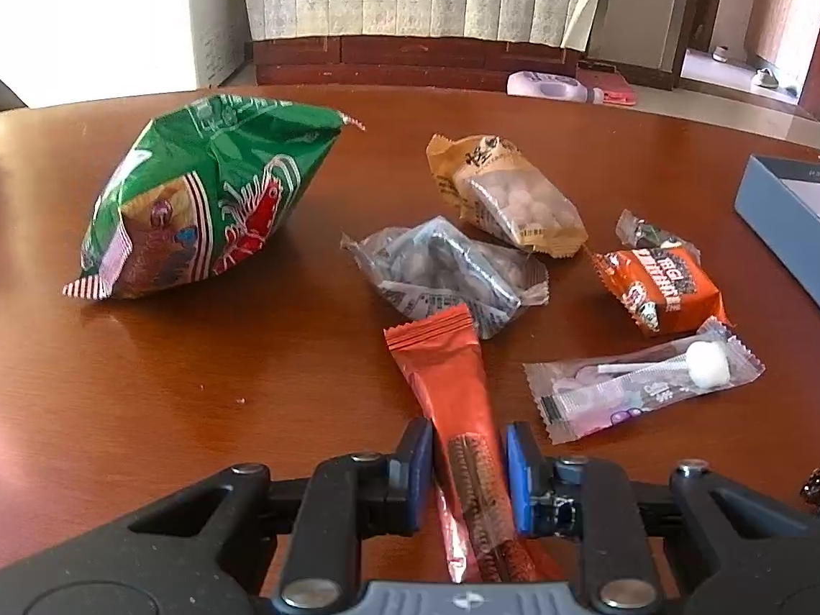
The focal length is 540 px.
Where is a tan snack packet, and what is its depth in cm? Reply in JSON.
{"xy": [481, 176], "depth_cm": 24.2}
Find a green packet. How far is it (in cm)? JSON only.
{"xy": [210, 180], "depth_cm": 17.9}
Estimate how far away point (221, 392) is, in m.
0.183
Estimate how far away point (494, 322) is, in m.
0.203
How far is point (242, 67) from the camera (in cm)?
184.7
